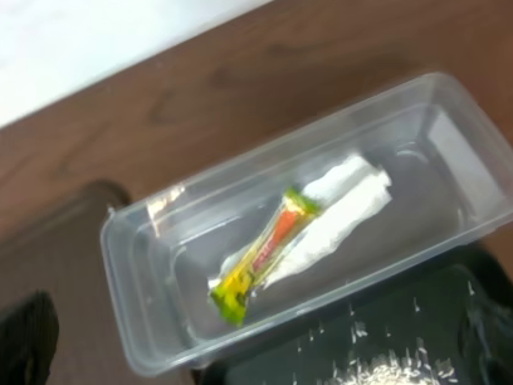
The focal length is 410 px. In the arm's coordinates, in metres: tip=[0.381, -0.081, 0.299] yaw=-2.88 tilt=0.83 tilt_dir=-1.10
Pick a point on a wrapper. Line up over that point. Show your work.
Wrapper: pixel (263, 257)
Going straight down, the gripper lands at: (328, 339)
Gap right in the picture ≈ -0.052 m
Gap up in the picture ≈ 0.071 m
Picture right, in the arm's axes = (cos(yaw), sin(yaw)) = (cos(-2.88), sin(-2.88)) = (-0.966, -0.259)
Picture up, in the arm's axes = (-sin(yaw), cos(yaw)) = (0.259, -0.966)
Move = gap right · picture right + gap up · picture up = -0.052 · (-0.966, -0.259) + 0.071 · (0.259, -0.966) = (0.069, -0.055) m
New position = tip + move = (0.381, -0.081) + (0.069, -0.055) = (0.450, -0.136) m
Distance to move = √(0.069² + (-0.055)²) = 0.088 m
Lined up to begin with (within 0.02 m)? 0.088 ≥ 0.02, so no
